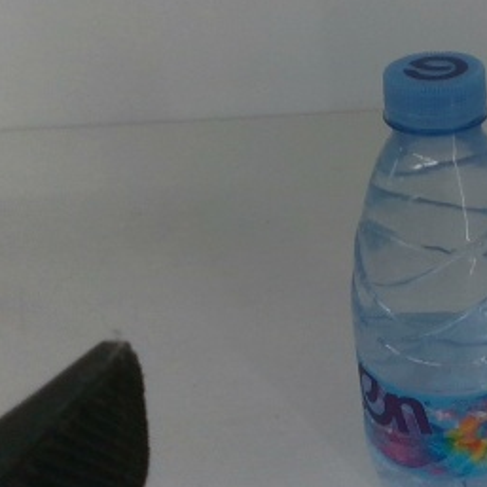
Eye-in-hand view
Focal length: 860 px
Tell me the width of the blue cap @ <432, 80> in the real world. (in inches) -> Approx. 1.1in
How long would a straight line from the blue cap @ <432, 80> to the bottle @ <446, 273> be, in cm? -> Approx. 6.1cm
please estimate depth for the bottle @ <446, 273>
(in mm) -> Approx. 266mm
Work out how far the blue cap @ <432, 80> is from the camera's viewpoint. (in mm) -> Approx. 248mm
